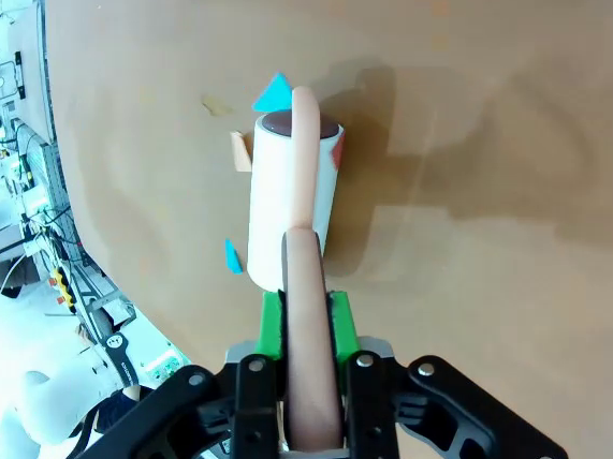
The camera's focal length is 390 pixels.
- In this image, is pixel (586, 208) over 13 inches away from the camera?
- no
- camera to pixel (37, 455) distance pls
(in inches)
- 21.9 inches
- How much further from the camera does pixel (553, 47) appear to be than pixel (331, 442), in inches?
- 1.1 inches
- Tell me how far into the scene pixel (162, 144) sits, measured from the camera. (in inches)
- 14.3 inches
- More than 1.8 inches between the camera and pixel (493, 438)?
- yes
